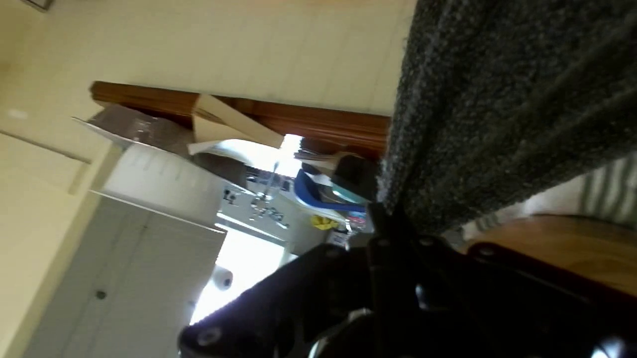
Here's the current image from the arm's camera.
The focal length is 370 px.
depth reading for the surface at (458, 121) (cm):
14.5
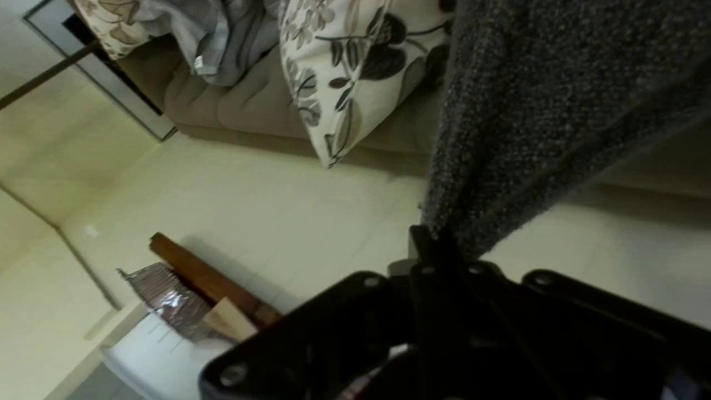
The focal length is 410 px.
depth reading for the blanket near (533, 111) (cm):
14.2
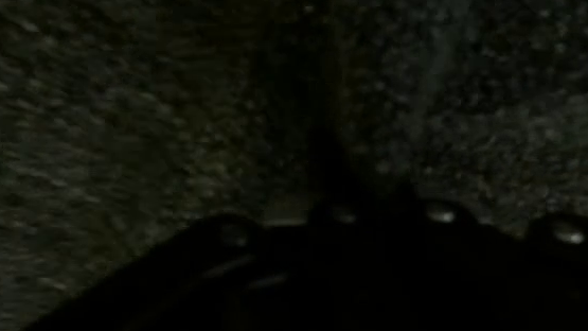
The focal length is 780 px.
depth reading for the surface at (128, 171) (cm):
18.0
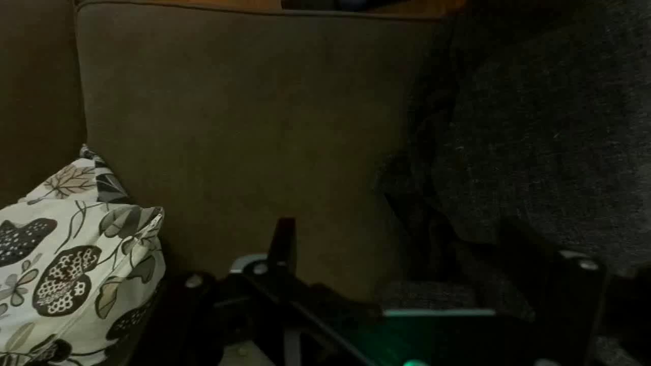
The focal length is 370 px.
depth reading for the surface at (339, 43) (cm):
58.9
